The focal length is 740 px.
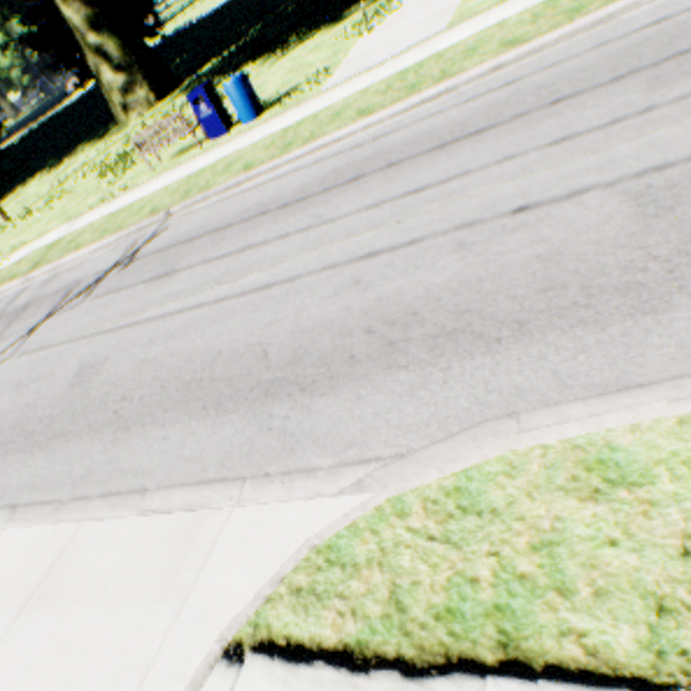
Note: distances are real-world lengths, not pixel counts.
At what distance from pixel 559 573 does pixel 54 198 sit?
26.7m

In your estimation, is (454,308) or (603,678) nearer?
(603,678)

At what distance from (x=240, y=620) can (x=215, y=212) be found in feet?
35.5

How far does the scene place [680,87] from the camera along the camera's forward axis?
922 centimetres

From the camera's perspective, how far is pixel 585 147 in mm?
9135

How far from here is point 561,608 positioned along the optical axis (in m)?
4.15

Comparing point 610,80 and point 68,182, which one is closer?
point 610,80

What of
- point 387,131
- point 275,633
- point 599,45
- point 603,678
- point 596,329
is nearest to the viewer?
point 603,678

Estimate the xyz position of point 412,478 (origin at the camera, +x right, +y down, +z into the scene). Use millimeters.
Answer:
(493, 1030, 5643)

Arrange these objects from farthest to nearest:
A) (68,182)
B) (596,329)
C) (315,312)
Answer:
(68,182) → (315,312) → (596,329)

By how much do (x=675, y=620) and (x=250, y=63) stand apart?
26499mm

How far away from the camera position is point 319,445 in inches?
264

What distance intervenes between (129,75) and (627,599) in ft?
105

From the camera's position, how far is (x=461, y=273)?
26.6 ft

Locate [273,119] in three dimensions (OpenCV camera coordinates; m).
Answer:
(-1.77, -4.94, 18.12)

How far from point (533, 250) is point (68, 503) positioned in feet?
18.4

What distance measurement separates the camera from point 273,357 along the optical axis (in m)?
8.60

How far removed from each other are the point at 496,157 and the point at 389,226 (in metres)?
1.54

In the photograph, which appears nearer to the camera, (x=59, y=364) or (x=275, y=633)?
(x=275, y=633)

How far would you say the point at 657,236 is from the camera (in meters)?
7.03

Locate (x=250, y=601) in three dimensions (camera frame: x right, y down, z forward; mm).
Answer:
(-716, 1921, 5289)

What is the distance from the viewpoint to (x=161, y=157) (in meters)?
22.5

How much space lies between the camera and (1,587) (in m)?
7.17
